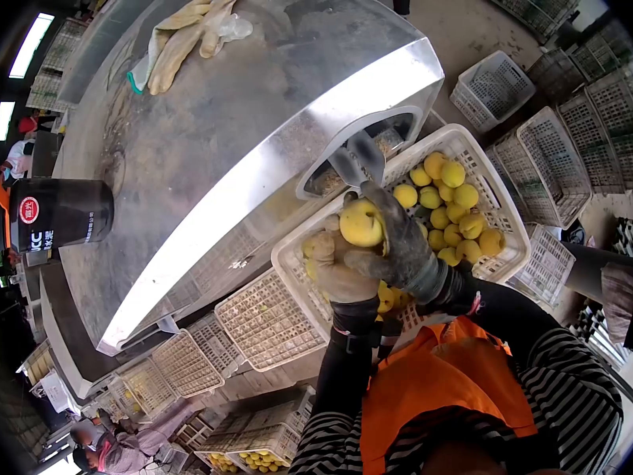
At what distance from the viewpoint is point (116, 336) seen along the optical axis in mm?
338

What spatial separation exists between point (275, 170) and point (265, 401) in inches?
91.28

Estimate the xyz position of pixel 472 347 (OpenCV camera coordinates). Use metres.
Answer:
(0.229, 0.161, 0.278)

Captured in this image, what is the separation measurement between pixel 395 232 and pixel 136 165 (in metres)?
0.35

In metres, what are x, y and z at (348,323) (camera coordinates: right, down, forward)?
(0.046, 0.123, 0.332)

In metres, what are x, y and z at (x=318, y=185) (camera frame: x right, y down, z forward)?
(0.004, -0.094, 0.432)

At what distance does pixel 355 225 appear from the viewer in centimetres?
30.1

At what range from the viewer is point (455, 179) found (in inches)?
20.43

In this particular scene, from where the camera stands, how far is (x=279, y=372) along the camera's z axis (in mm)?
1489

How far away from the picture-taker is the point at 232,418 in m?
1.61

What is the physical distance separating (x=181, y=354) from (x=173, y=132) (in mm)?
1178

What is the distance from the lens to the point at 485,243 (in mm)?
557

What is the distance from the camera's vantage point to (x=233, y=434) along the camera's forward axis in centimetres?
133.9

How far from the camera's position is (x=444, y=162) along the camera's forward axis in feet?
1.77

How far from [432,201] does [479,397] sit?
57.5cm

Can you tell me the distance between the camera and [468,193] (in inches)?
20.35

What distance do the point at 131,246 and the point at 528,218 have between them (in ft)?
5.53
